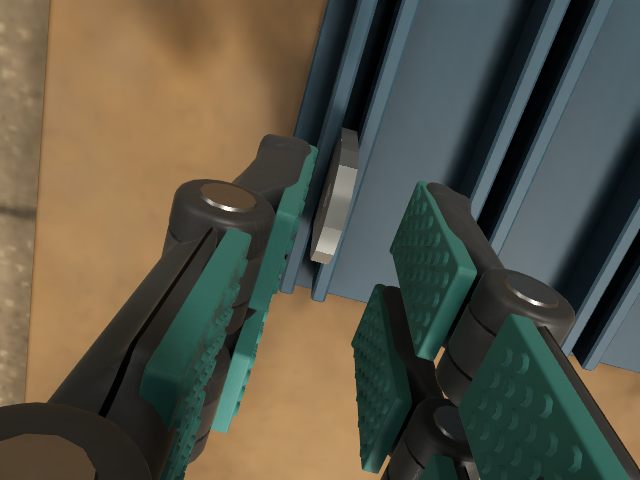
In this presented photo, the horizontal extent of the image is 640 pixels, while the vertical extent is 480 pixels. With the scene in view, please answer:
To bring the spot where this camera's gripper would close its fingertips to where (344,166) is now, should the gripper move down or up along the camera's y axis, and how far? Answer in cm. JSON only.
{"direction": "up", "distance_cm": 3.3}

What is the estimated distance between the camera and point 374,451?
0.368 feet

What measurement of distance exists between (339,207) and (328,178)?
3.8cm

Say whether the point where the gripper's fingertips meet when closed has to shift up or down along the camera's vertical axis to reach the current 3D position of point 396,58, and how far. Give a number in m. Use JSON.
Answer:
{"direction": "up", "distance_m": 0.072}

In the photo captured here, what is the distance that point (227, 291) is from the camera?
68mm

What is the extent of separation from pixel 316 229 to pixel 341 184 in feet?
0.102

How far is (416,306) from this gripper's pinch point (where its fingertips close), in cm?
2.4

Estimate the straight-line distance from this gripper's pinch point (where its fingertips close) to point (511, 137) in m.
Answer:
0.107

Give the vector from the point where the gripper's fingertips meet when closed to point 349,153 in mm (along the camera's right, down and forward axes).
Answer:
(6, -38, 53)

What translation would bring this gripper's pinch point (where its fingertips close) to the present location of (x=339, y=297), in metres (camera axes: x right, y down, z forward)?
(0.005, 0.016, 0.125)

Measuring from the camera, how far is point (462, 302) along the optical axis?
9.8 cm

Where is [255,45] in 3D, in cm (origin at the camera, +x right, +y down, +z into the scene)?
(-2.4, -7.3, 21.0)

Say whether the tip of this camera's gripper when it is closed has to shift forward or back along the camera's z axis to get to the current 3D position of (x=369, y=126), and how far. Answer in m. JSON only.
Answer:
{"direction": "forward", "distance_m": 0.071}

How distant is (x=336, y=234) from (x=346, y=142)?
1.42 inches

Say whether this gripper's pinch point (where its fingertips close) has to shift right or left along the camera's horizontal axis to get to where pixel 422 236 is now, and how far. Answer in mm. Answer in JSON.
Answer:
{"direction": "right", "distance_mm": 18}

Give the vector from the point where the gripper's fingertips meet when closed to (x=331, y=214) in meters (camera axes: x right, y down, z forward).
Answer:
(0.000, -0.018, 0.044)

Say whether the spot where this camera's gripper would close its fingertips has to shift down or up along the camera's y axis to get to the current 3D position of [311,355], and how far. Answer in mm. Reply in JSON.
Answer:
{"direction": "down", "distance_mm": 45}

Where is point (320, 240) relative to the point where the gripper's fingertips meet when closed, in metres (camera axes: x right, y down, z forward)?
(-0.003, -0.010, 0.048)

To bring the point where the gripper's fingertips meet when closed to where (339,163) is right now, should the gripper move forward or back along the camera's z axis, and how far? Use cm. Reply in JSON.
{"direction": "forward", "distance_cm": 4.7}

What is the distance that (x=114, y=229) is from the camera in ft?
0.800
